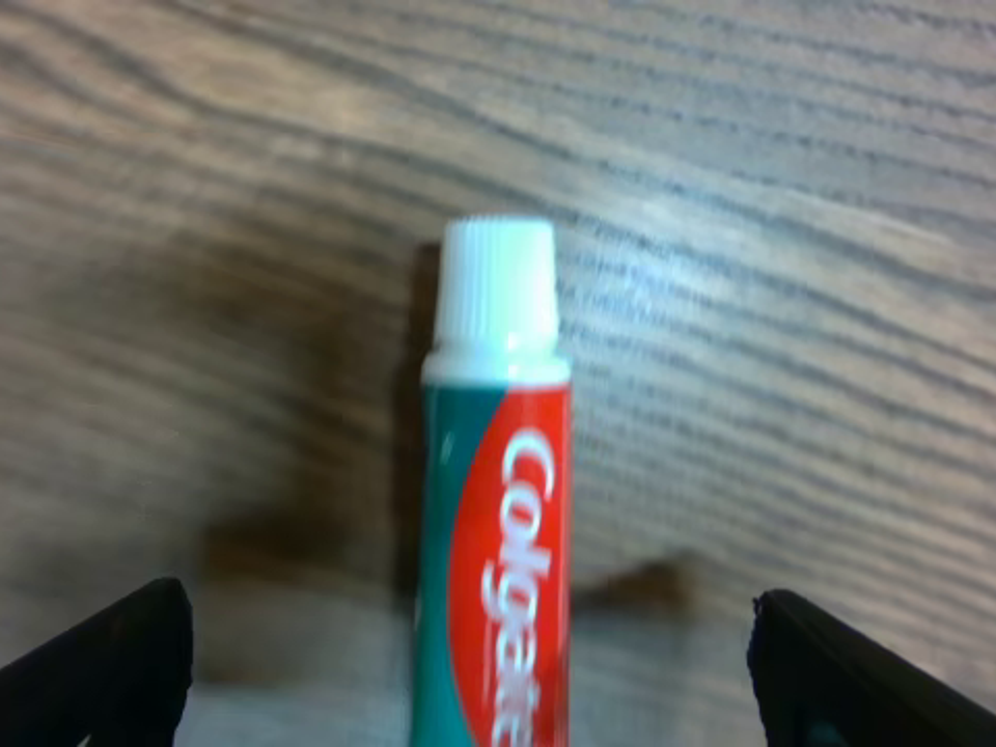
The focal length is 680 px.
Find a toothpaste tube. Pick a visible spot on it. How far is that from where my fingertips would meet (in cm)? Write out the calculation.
Where the fingertips would meet: pixel (471, 614), depth: about 9.5 cm
Toothpaste tube: pixel (490, 611), depth: about 9.2 cm
Forward = object depth - fingertip depth = 9.2 - 9.5 = -0.3 cm
Right of the fingertips: about 0.3 cm
Down from the fingertips: about -0.2 cm
Distance = sqrt(forward^2 + right^2 + down^2) = sqrt((-0.3)^2 + 0.3^2 + (-0.2)^2) = 0.5 cm
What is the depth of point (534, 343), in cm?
9.1
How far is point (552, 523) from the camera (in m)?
0.09
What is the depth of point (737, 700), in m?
0.12
